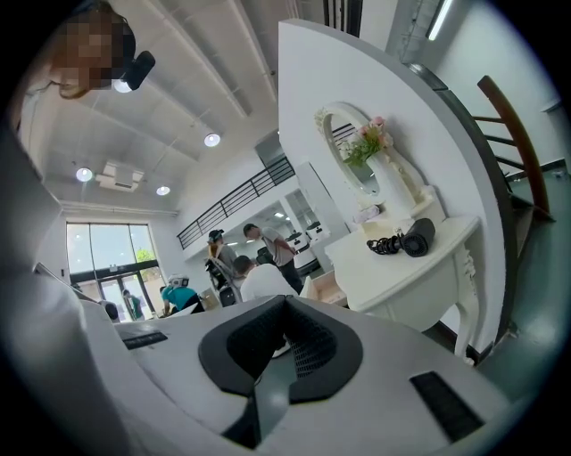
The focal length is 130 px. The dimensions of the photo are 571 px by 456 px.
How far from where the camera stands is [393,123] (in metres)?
0.33

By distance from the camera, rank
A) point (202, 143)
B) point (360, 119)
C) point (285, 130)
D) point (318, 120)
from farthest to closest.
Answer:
point (202, 143), point (285, 130), point (318, 120), point (360, 119)

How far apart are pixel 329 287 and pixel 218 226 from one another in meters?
5.12

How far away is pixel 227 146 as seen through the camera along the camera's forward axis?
469.7cm

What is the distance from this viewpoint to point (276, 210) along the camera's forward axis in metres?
4.79

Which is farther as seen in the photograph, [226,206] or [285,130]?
[226,206]

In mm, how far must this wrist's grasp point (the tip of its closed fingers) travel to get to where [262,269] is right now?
1245

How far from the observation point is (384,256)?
39.8 cm

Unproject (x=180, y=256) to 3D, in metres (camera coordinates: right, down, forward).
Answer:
(-4.721, 1.294, 5.058)

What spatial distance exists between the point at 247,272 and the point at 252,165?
4.39 meters

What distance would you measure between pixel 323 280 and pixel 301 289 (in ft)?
3.56

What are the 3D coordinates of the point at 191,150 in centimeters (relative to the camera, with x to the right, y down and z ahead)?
(-377.9, -309.4, 427.7)

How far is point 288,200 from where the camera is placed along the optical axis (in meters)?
4.52

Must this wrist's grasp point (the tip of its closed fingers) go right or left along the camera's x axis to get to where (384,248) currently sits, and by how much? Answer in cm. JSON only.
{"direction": "right", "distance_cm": 33.1}

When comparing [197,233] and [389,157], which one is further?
[197,233]

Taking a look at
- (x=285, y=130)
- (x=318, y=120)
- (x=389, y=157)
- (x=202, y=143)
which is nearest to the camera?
(x=389, y=157)

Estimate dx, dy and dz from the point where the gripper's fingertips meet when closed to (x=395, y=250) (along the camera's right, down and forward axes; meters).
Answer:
(0.350, 0.021, 0.243)

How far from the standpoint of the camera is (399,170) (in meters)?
0.37

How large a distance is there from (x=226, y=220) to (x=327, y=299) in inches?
194.75

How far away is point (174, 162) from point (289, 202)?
4.99 m

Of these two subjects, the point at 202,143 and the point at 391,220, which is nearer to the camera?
the point at 391,220

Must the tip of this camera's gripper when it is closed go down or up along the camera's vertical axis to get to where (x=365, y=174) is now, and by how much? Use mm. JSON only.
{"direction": "up", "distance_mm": 392}

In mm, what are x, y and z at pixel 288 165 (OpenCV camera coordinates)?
(90, -2171, 4435)

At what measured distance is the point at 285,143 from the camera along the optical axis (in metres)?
2.89

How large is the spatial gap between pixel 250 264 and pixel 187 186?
6.05 m

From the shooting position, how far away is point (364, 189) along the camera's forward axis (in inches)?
32.75

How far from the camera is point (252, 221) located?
15.989ft
